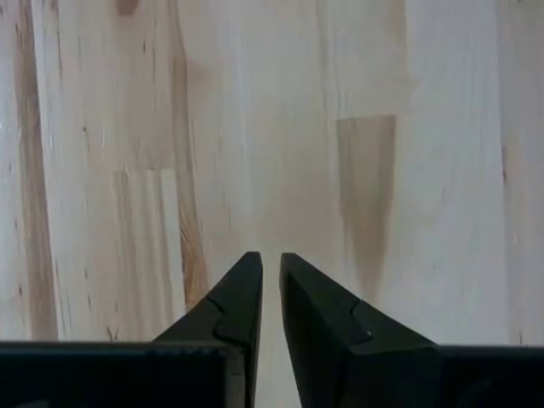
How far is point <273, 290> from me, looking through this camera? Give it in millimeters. Around 211 mm.
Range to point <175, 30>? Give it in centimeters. Looks like 20.9 cm.
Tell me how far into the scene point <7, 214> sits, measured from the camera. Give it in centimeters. Approximately 22.1 cm.
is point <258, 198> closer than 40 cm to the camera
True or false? true
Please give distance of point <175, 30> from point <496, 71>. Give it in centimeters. Straight line: 17.5 cm.
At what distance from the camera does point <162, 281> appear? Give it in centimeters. Estimated at 21.6 cm.
